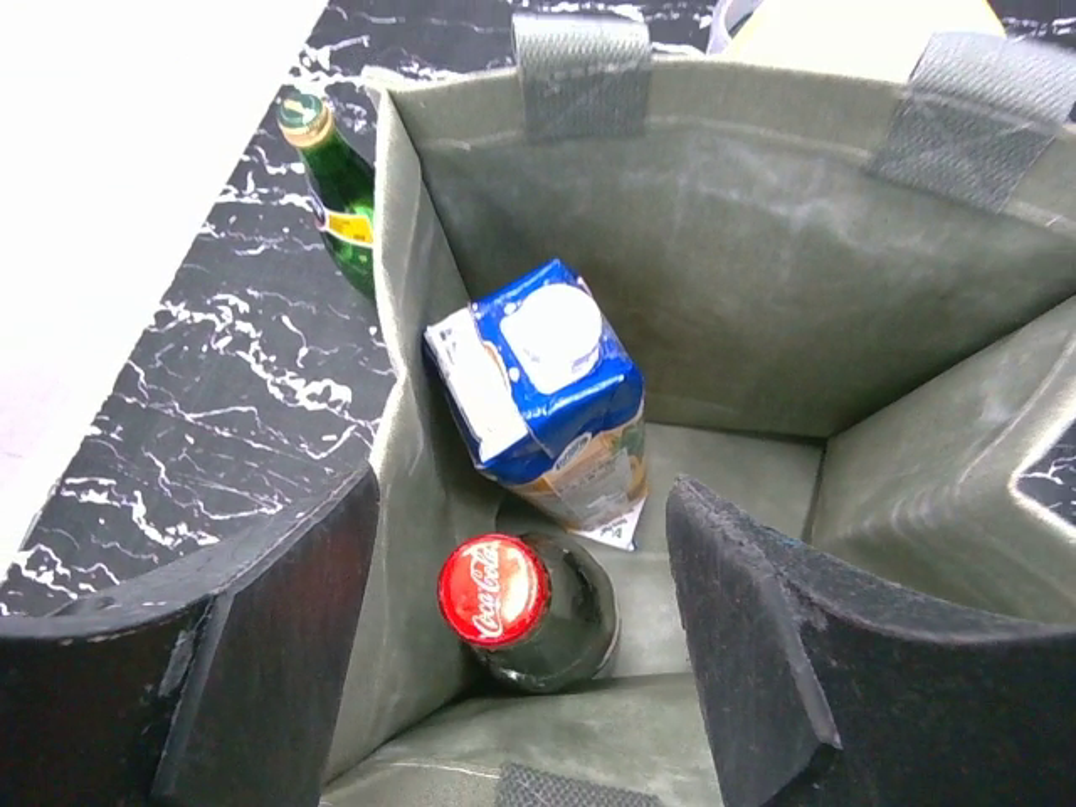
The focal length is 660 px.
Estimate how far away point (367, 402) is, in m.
0.496
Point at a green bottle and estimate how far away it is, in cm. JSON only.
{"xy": [342, 177], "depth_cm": 39.1}
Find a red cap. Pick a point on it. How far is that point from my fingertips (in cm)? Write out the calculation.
Where the fingertips would meet: pixel (517, 492), depth ≈ 14.9 cm
Red cap: pixel (495, 584), depth ≈ 15.9 cm
Forward = object depth - fingertip depth = 15.9 - 14.9 = 1.0 cm
Right of the fingertips ≈ -0.6 cm
Down from the fingertips ≈ 2.3 cm
Distance = √(forward² + right² + down²) = √(1.0² + (-0.6)² + 2.3²) = 2.6 cm
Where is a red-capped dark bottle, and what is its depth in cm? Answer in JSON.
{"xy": [532, 604], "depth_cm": 15.7}
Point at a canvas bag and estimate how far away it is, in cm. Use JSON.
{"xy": [828, 261], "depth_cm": 24.7}
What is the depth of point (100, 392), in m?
0.527
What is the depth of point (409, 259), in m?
0.211
